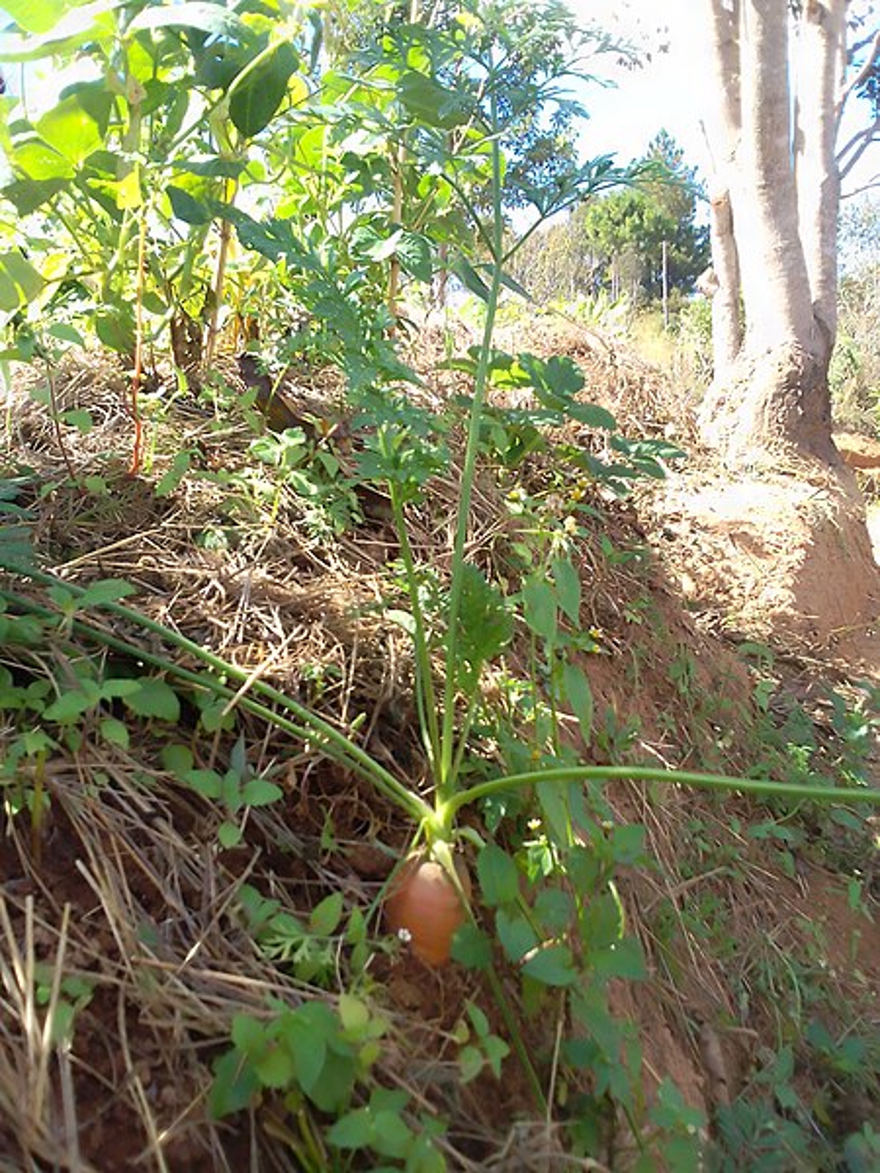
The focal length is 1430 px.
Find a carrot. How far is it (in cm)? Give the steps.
Location: (427, 906)
Opposite edges: (423, 853), (431, 964)
Size in the image = √((431 - 423)² + (964 - 853)²) = 111 px
True size ≈ 5.9 cm
Depth = focal length · true size / size in the image = 1430 · 5.9 / 111 = 76.0 cm
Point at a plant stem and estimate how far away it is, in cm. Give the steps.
Location: (466, 491)
Opposite edges: (442, 802), (495, 104)
Size in the image = √((495 - 442)² + (802 - 104)²) = 700 px
True size ≈ 38.6 cm
Depth = focal length · true size / size in the image = 1430 · 38.6 / 700 = 78.9 cm
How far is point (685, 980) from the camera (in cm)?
85.9
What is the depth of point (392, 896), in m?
0.766
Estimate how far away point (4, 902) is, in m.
0.720
